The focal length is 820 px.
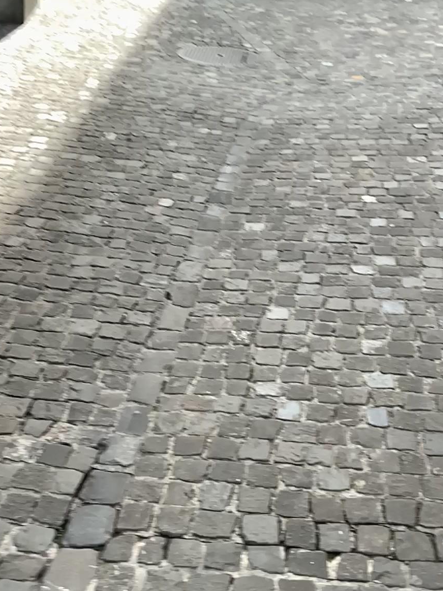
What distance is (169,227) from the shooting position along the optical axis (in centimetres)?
386

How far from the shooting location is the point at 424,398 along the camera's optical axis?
8.64 feet

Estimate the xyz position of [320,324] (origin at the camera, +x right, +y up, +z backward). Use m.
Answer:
(0.37, -0.11, -3.06)

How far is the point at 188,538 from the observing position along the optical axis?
2103 mm

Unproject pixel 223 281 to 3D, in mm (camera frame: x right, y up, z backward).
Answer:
(8, 55, -3387)

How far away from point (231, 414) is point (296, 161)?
2.42m

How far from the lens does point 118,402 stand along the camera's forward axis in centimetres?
263

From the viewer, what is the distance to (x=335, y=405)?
260 centimetres

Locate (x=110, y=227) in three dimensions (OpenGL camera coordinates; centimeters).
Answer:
(-51, 31, -383)

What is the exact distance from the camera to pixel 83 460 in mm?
2374

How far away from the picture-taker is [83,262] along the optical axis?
3507 millimetres

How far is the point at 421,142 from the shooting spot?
493cm

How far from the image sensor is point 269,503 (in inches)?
87.3
